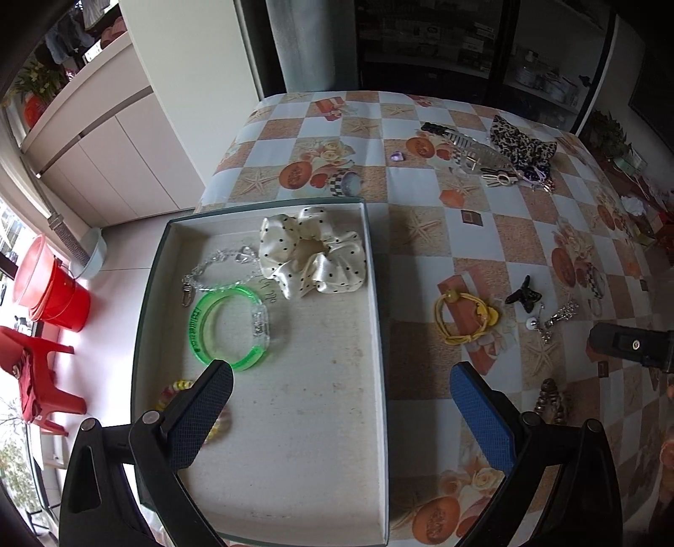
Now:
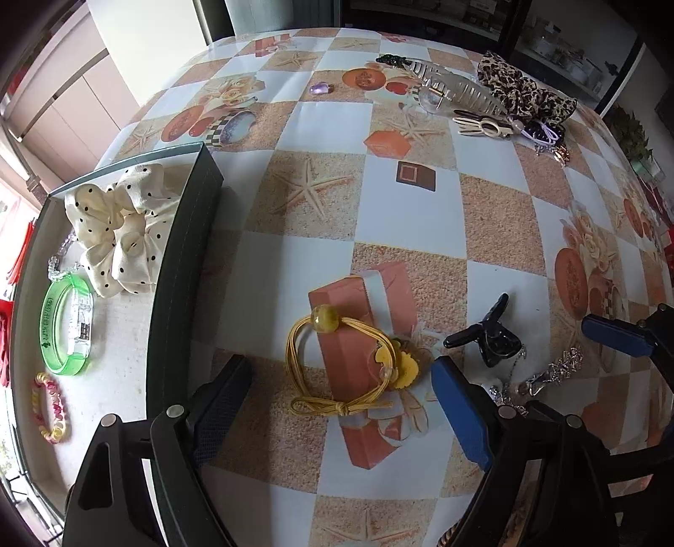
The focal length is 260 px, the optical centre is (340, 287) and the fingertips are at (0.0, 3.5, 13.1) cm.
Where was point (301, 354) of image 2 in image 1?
[441, 316]
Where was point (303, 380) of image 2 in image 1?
[445, 329]
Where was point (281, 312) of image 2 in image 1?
[425, 296]
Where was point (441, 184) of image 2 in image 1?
[485, 222]
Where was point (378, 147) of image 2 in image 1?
[448, 201]
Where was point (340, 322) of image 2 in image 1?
[459, 296]
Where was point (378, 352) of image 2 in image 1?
[478, 309]
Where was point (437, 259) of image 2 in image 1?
[491, 262]
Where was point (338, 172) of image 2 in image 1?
[432, 218]
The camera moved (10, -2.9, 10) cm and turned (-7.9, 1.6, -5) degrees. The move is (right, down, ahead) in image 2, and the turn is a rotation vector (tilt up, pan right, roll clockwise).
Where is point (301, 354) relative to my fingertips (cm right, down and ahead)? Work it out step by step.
In image 1: (441, 316)
Lens distortion: too large to triangulate
Depth ≈ 12.0 cm
Right of the camera = (x − centre x) × depth ÷ focal length = (301 − 340) × 12.0 ÷ 260 = -1.8 cm
Down from the camera = (y − centre y) × depth ÷ focal length = (354 − 287) × 12.0 ÷ 260 = 3.1 cm
From the fingertips = (right, down, depth) − fingertips = (-1.8, 3.1, 12.0) − (0.0, 3.5, 13.1) = (-1.8, -0.4, -1.1) cm
Between the fingers? yes
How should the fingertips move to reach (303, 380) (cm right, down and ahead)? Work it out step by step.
In image 1: (445, 329)
Lens distortion: too large to triangulate
Depth ≈ 11.5 cm
Right of the camera ≈ -1.7 cm
Down from the camera ≈ 4.3 cm
From the fingertips = (right, down, depth) − fingertips = (-1.7, 4.3, 11.5) − (0.0, 3.5, 13.1) = (-1.7, 0.8, -1.6) cm
Between the fingers? yes
